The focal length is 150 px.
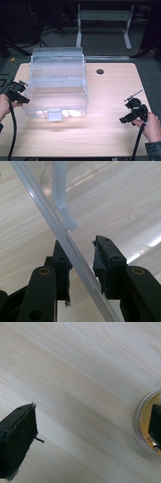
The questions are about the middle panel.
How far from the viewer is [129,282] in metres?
0.071

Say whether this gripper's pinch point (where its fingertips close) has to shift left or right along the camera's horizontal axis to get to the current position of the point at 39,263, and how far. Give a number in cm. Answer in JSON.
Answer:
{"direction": "left", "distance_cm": 5.0}

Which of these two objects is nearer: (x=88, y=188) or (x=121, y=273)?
(x=121, y=273)

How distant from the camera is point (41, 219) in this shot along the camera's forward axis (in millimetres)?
171

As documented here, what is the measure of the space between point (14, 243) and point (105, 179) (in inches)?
5.20

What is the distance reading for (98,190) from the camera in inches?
6.87

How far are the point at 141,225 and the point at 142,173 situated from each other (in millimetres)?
61

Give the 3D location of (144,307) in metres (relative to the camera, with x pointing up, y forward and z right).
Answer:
(-0.025, 0.056, 0.024)

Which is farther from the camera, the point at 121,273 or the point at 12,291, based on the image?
the point at 12,291

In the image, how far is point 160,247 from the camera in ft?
0.567

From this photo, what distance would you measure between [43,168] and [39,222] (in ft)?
0.216

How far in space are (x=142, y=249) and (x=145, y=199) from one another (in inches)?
2.29

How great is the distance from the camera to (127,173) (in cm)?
17.6

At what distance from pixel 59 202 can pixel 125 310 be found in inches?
5.33

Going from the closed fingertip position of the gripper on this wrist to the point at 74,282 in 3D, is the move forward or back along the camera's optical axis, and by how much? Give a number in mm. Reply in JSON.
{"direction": "forward", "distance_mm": 54}

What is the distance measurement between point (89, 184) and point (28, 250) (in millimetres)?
107

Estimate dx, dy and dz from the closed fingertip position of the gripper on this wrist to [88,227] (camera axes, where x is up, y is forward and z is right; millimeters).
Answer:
(24, 58, 8)

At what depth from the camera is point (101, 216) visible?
0.173 m

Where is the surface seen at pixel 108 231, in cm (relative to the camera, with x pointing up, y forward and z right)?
(1.2, 17.2, 3.3)

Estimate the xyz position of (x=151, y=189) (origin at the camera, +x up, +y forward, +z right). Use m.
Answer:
(0.061, 0.176, 0.082)

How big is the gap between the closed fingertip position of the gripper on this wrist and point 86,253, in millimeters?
57

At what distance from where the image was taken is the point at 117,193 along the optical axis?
17.5 cm

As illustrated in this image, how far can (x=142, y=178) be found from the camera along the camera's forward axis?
0.177 meters

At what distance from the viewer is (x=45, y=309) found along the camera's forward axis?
0.164 feet

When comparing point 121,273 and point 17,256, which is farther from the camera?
point 17,256
